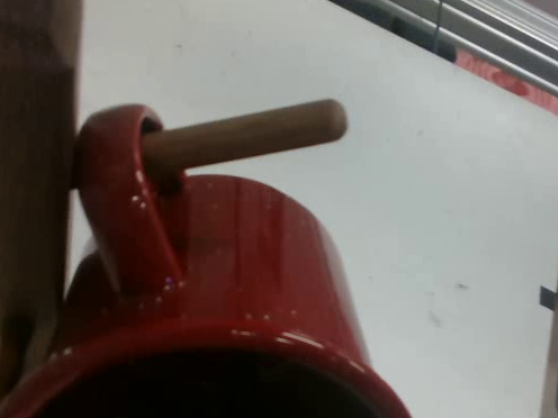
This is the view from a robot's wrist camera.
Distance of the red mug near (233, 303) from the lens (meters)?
Around 0.141 meters.

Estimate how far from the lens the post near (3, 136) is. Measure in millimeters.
The post near (3, 136) sits about 126 millimeters away.

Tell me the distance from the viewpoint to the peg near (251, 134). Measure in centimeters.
13.7 centimeters, roughly.

